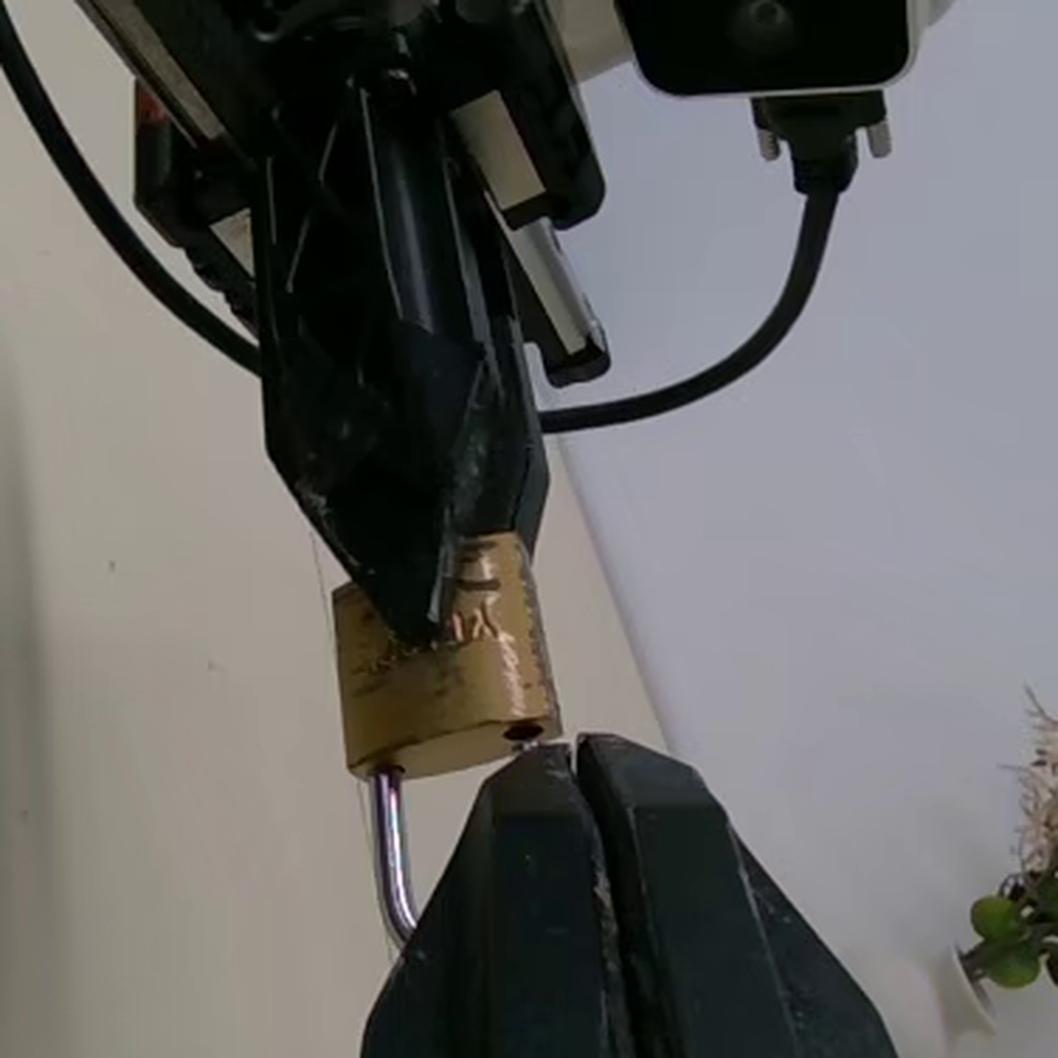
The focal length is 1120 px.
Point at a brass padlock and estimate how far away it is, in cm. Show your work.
Position in the image: (451, 704)
Edge pixels: (342, 679), (544, 639)
Size in the image = √((544 - 342)² + (679 - 639)²) = 206 px
Real size ≈ 2.3 cm
Depth = focal length × real size / size in the image = 1120 × 2.3 / 206 = 12.5 cm
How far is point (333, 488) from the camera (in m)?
0.125
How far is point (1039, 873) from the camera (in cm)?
57.7
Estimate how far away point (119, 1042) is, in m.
0.238
